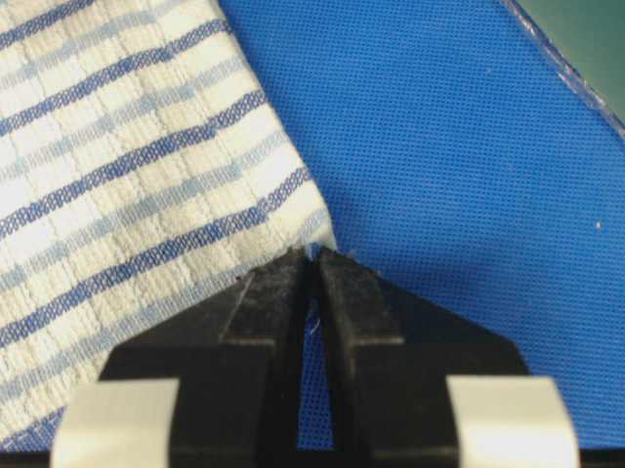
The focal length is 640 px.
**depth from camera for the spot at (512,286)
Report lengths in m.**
0.165 meters

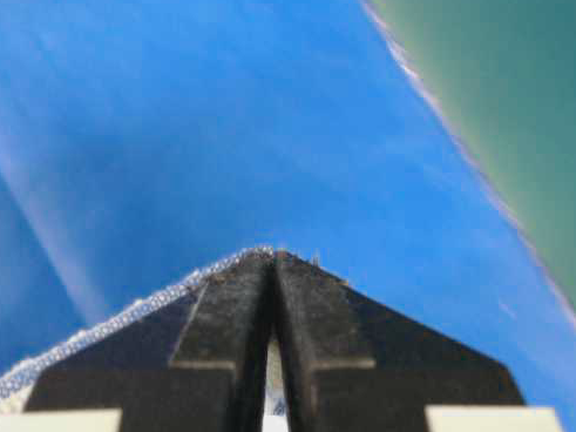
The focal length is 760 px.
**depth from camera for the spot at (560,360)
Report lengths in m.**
0.307 meters

